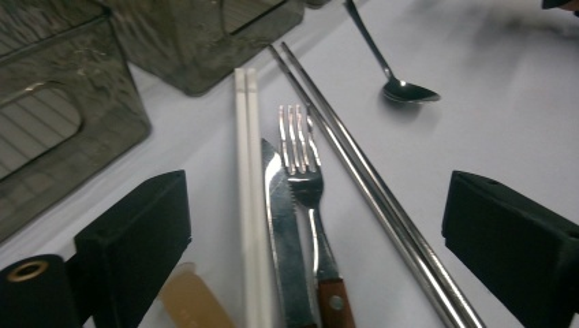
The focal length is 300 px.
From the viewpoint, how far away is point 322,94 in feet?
0.745

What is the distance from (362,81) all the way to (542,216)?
0.193 m

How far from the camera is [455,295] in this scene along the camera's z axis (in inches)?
5.71

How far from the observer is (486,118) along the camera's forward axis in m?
0.228

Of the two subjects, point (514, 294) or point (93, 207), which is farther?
point (93, 207)

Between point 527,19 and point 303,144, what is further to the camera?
point 527,19

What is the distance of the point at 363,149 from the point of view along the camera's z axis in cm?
19.8

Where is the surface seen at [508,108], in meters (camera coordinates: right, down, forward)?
(0.176, -0.044, 0.237)

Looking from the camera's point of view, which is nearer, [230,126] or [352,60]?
[230,126]

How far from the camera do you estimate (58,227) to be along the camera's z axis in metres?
0.150

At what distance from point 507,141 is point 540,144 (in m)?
0.025

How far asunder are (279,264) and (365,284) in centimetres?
4.4

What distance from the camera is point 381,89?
9.32 inches

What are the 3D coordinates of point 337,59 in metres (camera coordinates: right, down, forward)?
(0.042, -0.090, 0.255)

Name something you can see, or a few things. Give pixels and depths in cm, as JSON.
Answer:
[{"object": "fork", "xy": [301, 157], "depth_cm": 18.7}, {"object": "knife", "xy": [280, 219], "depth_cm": 15.7}]

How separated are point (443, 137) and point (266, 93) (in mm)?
132

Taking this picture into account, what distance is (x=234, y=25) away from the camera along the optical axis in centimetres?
20.5

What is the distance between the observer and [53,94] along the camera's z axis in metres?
0.198
